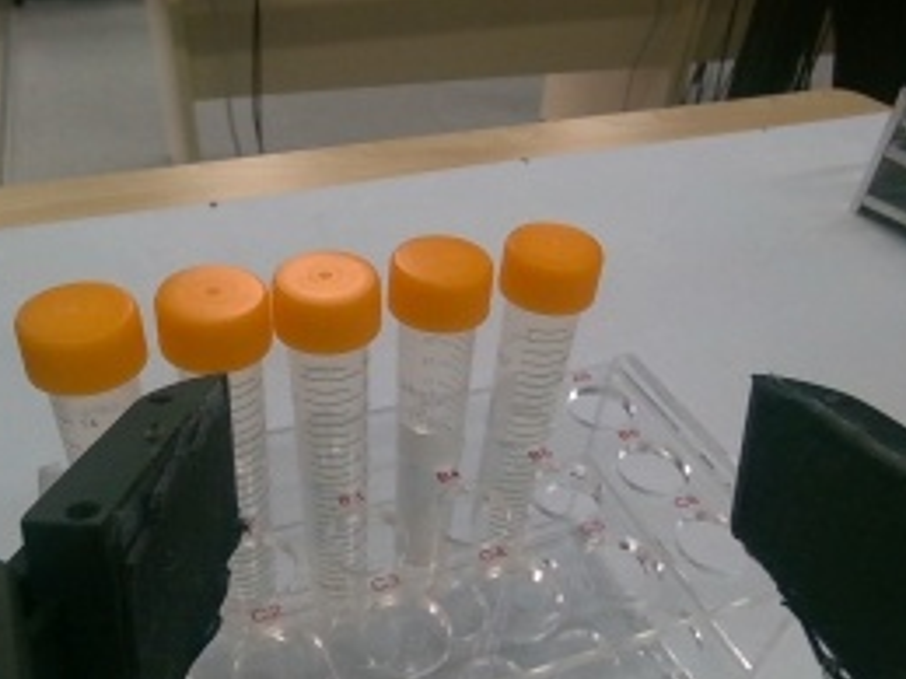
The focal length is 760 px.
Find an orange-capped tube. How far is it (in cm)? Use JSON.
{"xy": [323, 292], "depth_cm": 13.9}
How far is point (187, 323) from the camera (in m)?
0.132
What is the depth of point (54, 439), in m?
0.280
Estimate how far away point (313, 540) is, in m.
0.164
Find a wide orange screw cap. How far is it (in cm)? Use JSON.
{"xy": [211, 302], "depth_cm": 13.5}
